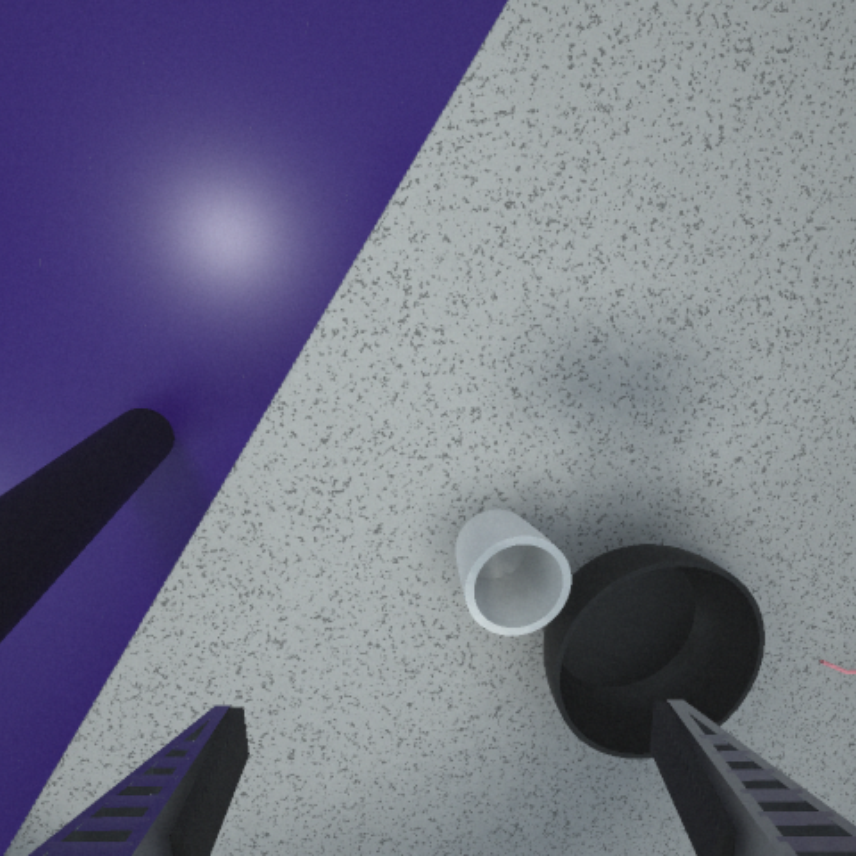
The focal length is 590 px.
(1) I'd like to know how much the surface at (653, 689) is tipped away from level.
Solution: 60 degrees
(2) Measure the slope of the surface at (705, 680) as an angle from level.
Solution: 75 degrees
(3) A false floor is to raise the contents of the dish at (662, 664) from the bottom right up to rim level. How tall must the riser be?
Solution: 45 mm
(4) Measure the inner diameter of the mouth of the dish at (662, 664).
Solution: 124 mm
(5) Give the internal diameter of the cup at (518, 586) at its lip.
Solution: 49 mm
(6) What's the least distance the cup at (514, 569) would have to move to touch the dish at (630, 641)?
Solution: 11 mm
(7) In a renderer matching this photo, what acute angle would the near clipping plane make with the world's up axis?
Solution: 73 degrees
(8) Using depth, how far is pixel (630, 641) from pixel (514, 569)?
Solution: 100 mm
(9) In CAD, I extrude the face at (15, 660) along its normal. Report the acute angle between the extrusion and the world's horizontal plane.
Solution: 90 degrees
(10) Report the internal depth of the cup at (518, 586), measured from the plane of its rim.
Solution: 46 mm
